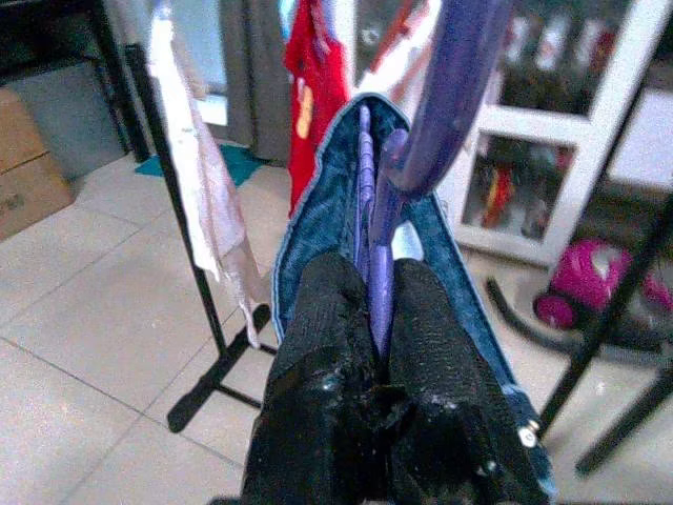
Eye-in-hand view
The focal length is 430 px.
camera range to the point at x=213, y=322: 915 mm
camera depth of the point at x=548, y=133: 997 mm
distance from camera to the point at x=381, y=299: 76 mm
